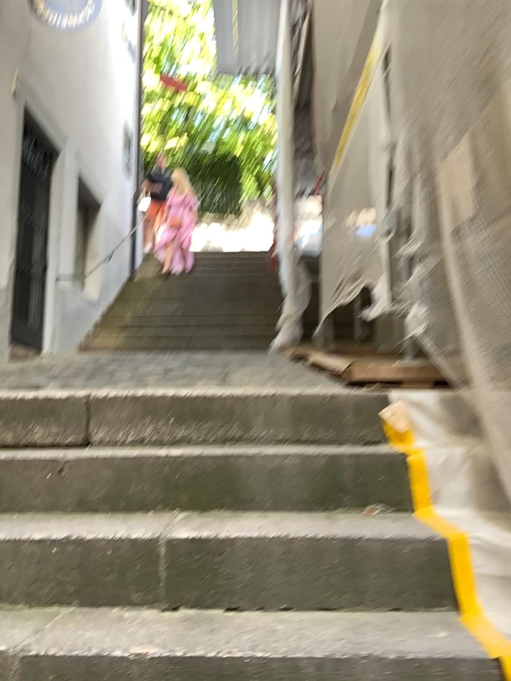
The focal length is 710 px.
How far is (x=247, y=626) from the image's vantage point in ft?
4.78

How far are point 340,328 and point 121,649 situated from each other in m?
3.21

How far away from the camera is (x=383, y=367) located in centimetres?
251

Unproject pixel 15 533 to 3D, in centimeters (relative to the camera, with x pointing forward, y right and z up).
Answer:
(173, -57, -46)

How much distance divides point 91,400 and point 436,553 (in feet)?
3.83

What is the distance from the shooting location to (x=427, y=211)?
2229 millimetres

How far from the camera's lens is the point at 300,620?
1.50 metres

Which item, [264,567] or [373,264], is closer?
[264,567]

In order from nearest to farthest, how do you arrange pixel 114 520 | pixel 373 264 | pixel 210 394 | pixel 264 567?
pixel 264 567
pixel 114 520
pixel 210 394
pixel 373 264

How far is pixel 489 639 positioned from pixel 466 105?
1281mm

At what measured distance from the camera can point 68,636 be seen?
1452 millimetres

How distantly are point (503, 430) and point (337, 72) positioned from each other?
324cm

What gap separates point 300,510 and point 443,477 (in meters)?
0.41

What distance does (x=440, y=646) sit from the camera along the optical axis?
1379 millimetres

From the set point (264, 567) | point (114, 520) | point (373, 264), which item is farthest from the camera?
point (373, 264)

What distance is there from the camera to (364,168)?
11.8ft

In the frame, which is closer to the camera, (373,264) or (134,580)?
(134,580)

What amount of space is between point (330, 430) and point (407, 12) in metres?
1.47

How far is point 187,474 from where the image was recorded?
2049 millimetres

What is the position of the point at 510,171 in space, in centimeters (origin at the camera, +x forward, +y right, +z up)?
(160, 59, 39)

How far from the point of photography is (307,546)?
1.67 m

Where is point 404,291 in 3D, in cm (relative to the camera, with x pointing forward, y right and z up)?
(257, 54, 18)

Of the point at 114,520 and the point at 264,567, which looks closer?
the point at 264,567
